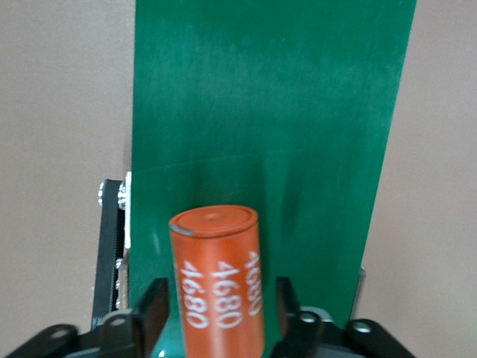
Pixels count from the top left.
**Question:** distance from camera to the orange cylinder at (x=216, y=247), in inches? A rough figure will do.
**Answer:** 5 in

